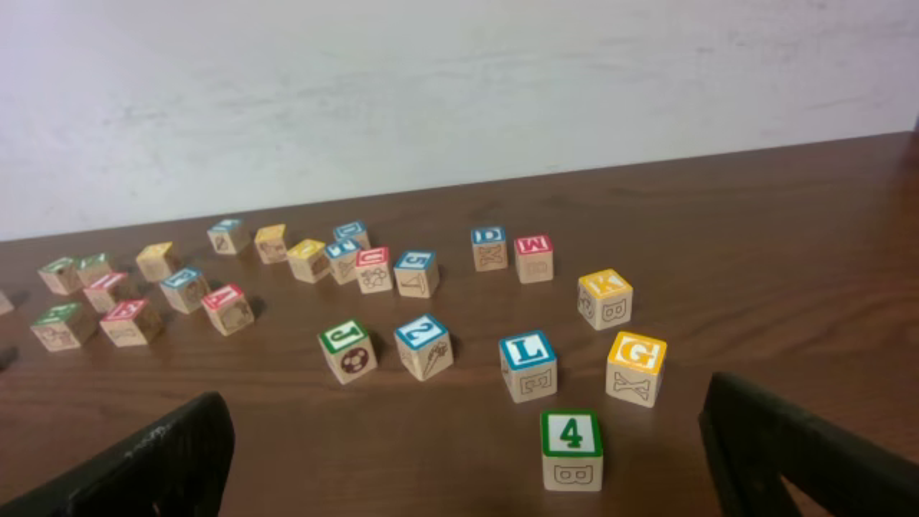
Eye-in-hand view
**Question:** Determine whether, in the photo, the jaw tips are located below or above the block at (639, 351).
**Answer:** below

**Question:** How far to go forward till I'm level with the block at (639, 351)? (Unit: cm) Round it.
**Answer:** 17

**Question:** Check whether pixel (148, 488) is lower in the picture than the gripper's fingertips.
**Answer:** yes

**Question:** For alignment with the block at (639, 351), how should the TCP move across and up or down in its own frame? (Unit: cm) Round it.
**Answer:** right 11; down 10

